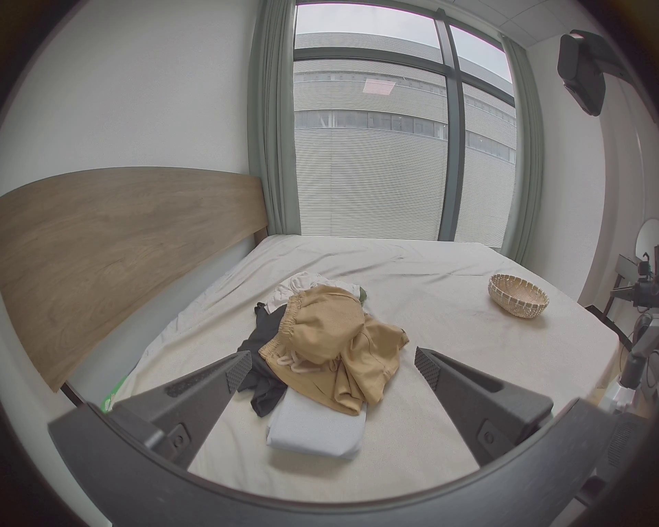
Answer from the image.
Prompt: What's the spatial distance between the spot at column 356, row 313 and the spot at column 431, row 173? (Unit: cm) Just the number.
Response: 158

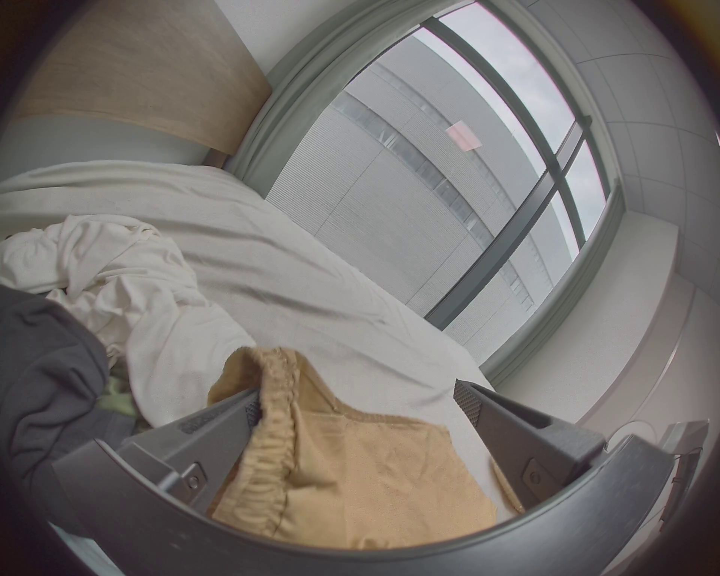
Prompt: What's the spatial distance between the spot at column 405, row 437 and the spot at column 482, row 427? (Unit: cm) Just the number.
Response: 27

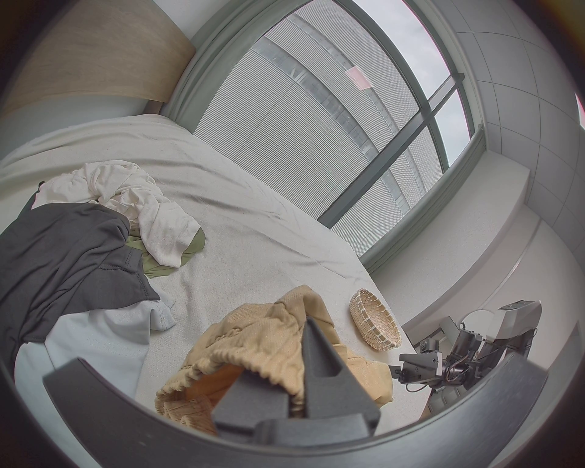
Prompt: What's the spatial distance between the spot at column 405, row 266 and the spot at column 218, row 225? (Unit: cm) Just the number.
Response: 206

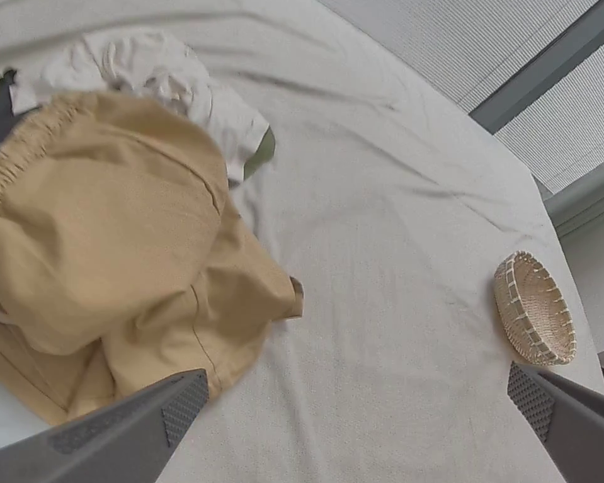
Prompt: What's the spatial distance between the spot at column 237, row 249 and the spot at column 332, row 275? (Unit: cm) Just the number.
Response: 19

